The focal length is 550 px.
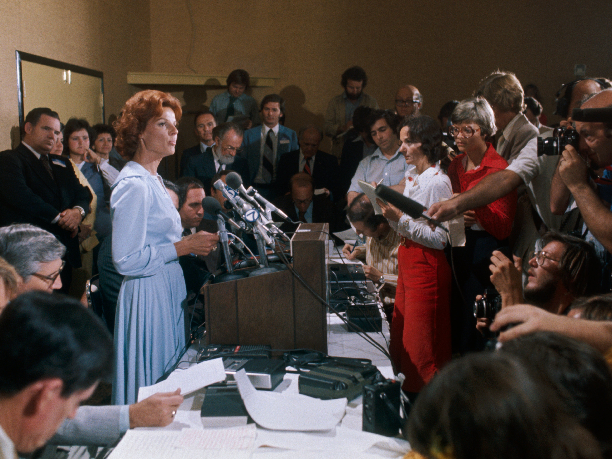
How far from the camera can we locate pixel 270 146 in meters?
4.63

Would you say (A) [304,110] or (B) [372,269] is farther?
(A) [304,110]

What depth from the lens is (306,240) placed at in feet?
5.51

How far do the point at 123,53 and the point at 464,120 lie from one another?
156 inches

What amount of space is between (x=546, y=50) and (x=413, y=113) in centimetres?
276

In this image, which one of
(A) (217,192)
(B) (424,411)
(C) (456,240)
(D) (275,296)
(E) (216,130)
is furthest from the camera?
(E) (216,130)

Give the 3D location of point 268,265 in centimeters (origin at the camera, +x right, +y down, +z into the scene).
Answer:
(-13, 12, 182)

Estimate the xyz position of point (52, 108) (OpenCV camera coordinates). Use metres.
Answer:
(-1.81, -0.86, 3.89)

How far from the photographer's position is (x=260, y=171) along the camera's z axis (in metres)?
4.66

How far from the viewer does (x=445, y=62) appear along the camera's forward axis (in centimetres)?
602

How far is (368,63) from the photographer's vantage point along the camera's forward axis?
19.9 feet

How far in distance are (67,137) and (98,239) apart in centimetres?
75

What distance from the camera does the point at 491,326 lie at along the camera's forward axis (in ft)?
3.43

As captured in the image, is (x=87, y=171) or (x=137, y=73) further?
(x=137, y=73)

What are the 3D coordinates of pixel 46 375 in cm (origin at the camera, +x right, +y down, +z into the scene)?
(-36, 20, 75)

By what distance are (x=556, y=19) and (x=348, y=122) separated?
111 inches

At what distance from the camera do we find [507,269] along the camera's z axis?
5.40ft

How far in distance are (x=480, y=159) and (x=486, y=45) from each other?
157 inches

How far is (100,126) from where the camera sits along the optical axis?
4224mm

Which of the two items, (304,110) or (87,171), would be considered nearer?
(87,171)

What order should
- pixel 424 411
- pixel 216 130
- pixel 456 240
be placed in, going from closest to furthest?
pixel 424 411 < pixel 456 240 < pixel 216 130

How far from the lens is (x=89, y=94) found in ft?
14.9

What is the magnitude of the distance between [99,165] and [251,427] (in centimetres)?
318
